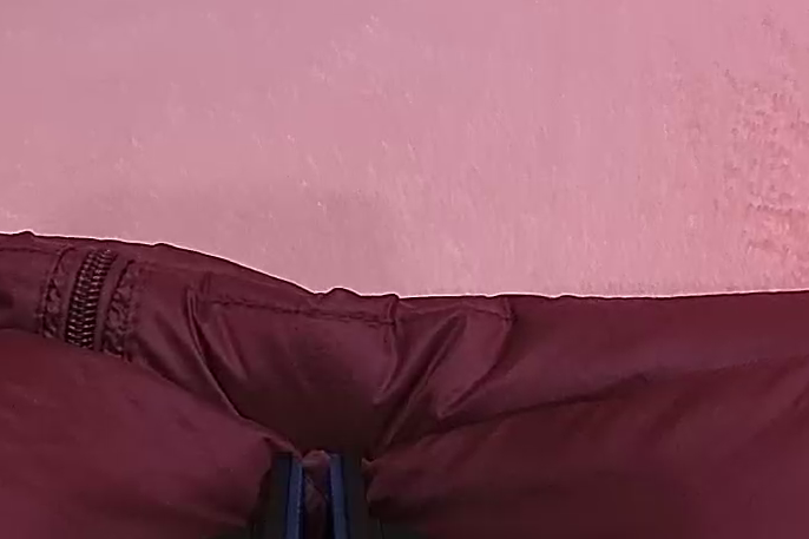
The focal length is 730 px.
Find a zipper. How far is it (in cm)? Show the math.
Pixel: (94, 274)
Opposite edges: (77, 346), (101, 246)
Span in pixels = sqrt((101 - 77)^2 + (346 - 246)^2) = 103 px
Actual span ≈ 2.0 cm
Distance from the camera = focal length * actual span / span in pixels = 730 * 2.0 / 103 = 14.2 cm
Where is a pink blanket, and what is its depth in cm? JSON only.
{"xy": [324, 24], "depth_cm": 25.3}
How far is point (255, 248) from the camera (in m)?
0.18
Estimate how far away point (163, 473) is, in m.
0.12
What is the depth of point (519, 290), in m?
0.17
